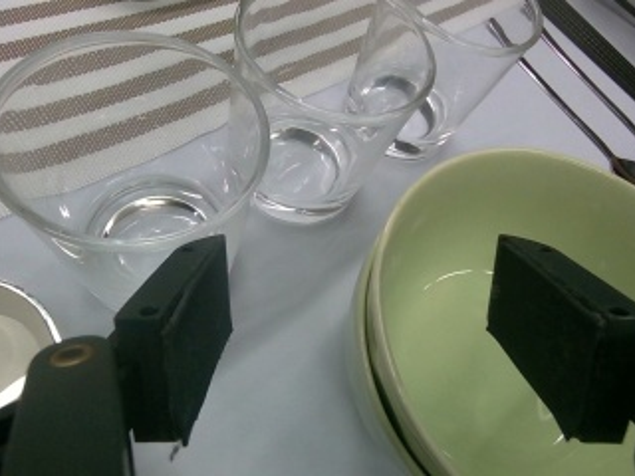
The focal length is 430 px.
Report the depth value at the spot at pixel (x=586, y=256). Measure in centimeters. Approximately 17 cm.
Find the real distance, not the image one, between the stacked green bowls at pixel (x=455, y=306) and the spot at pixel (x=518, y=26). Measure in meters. The distance is about 0.14 m.
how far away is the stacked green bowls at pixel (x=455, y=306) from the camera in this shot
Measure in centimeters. The depth is 18 cm.
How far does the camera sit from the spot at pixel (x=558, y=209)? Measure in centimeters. Approximately 16 cm.
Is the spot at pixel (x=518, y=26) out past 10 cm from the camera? yep
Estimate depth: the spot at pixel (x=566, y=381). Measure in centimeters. 8 cm from the camera.
